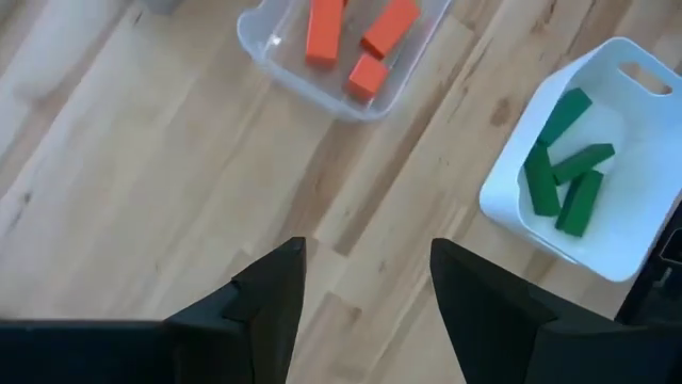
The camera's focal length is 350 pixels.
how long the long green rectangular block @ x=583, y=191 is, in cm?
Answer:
7.3 centimetres
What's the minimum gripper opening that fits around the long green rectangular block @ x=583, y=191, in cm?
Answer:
3.1 centimetres
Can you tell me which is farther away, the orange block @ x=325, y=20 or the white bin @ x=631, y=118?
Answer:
The white bin
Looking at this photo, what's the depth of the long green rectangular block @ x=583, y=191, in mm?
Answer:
372 millimetres
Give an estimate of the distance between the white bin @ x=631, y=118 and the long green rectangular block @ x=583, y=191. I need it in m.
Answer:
0.099 metres
